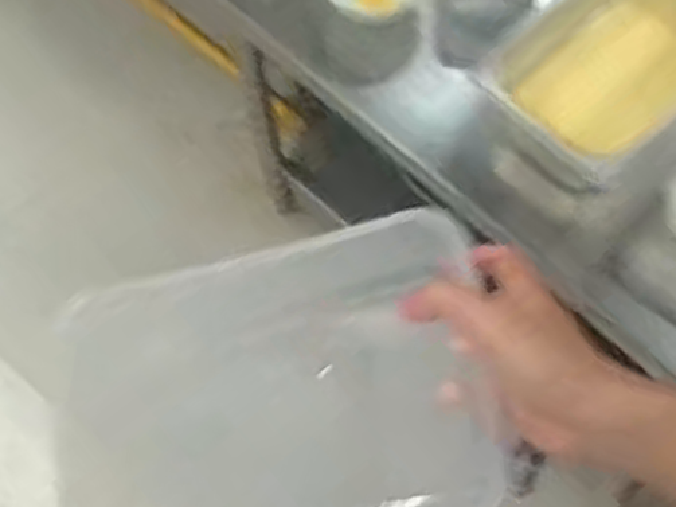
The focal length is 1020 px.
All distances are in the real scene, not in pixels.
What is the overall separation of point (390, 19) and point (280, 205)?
0.587 metres

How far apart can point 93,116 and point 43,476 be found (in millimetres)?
628

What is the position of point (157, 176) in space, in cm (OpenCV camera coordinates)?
(-29.6, -12.5, 171.5)

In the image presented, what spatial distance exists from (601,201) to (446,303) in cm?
52.0

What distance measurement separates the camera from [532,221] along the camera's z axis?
3.261 ft

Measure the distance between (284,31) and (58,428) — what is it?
693 millimetres

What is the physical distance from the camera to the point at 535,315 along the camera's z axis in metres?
0.487

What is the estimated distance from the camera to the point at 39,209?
5.730 feet

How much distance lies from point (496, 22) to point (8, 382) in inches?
36.04

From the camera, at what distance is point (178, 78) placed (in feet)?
5.637

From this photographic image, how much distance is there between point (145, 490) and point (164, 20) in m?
0.798

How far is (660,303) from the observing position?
939 mm

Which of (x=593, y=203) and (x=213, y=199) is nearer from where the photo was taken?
(x=593, y=203)

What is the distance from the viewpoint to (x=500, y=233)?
1007 millimetres

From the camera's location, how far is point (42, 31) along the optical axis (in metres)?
1.864

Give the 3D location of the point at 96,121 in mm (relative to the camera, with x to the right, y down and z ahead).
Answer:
(-407, -221, 1765)

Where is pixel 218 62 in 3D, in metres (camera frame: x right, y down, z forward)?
(-0.193, -0.309, 1.693)

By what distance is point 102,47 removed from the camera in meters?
1.820

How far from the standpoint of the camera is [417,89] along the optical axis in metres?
1.055
